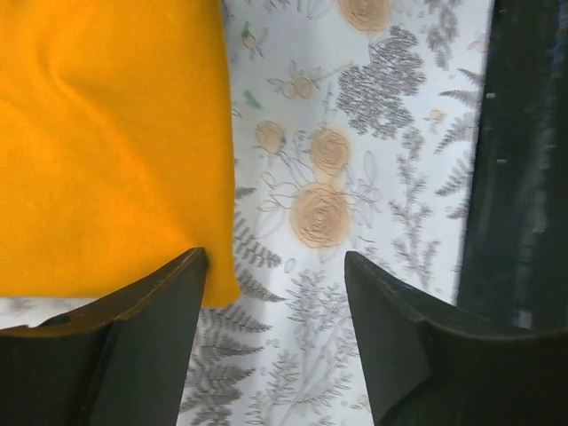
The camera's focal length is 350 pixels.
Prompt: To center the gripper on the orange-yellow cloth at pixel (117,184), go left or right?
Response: left

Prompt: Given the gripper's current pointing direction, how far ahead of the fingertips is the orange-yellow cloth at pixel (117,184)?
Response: approximately 3.0 centimeters

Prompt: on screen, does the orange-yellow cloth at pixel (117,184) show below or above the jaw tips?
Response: above

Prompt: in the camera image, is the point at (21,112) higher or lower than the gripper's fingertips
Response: higher

